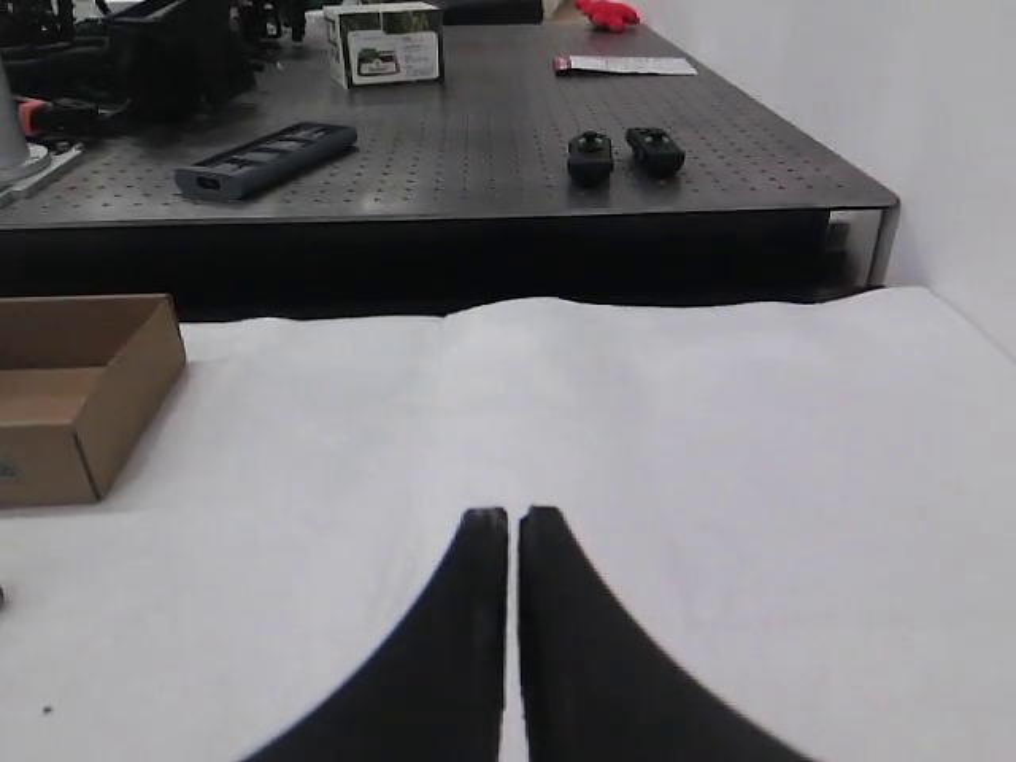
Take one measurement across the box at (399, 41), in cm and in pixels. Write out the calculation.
Real size ≈ 15.2 cm
Edges: (330, 47), (442, 38)
Size in the image = √((442 - 330)² + (47 - 38)²) = 112 px
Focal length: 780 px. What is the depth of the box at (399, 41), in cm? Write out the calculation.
Distance = focal length × real size / size in the image = 780 × 15.2 / 112 = 105.9 cm
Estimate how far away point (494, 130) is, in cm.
84.5
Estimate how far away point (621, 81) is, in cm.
106.2
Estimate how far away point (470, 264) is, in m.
0.64
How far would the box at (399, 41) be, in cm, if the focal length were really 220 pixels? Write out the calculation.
Distance = focal length × real size / size in the image = 220 × 15.2 / 112 = 29.9 cm
